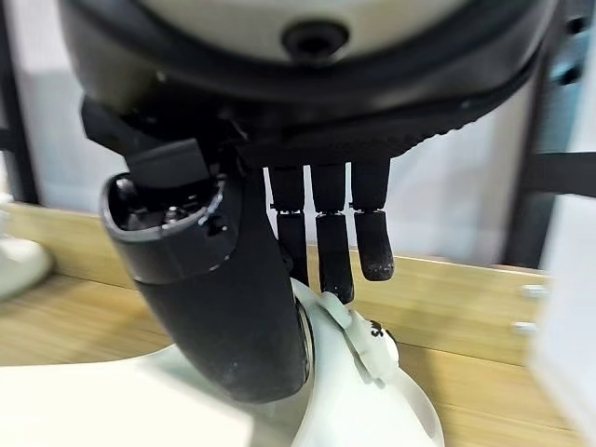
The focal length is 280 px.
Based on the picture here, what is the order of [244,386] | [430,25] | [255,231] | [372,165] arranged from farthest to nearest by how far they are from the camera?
[372,165]
[244,386]
[255,231]
[430,25]

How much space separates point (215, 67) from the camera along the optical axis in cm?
5.1

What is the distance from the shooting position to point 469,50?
0.138ft

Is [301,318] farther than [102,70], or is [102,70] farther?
[301,318]

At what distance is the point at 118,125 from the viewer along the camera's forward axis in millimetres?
57

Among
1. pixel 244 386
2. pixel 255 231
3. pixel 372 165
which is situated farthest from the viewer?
pixel 372 165

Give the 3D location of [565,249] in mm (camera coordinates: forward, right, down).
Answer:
(173, 165, 11)

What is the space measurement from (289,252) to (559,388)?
19.6 cm

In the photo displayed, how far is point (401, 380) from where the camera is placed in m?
0.159

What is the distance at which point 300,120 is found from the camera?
5.8 centimetres

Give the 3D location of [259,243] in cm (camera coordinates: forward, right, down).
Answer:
(6.3, -0.9, 0.3)

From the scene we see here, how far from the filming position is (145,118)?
56 millimetres

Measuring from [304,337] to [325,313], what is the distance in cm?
1.6

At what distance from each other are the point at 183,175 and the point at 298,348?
59 mm

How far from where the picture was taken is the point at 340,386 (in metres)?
0.099

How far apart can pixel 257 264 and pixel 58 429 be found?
15.5cm

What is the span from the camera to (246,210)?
2.38 inches

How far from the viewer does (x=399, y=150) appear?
79mm

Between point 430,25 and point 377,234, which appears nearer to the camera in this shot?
point 430,25

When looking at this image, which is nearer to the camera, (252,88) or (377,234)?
(252,88)

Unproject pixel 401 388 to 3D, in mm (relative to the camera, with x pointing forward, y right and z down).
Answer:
(149, 55, 83)

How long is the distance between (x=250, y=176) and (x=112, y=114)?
0.097ft

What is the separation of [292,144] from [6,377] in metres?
0.194
